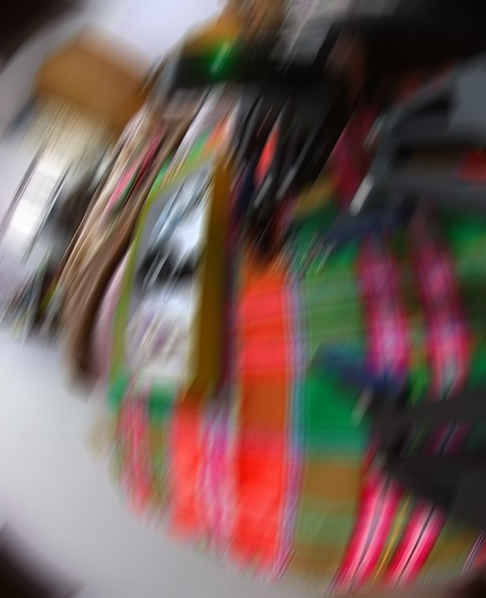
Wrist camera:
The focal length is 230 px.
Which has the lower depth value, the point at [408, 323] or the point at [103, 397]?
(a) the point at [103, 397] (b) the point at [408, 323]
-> (b) the point at [408, 323]
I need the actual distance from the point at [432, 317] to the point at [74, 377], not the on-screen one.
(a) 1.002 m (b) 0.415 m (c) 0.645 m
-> (c) 0.645 m
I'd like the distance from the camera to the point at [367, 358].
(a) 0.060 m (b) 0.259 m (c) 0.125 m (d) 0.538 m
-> (c) 0.125 m
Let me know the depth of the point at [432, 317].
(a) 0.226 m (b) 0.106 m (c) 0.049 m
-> (b) 0.106 m
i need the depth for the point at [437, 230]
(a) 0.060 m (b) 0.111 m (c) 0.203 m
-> (b) 0.111 m
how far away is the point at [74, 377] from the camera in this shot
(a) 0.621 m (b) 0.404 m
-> (b) 0.404 m
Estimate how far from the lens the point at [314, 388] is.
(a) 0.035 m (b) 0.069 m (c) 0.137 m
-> (c) 0.137 m
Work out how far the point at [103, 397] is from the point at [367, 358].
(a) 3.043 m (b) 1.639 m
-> (b) 1.639 m
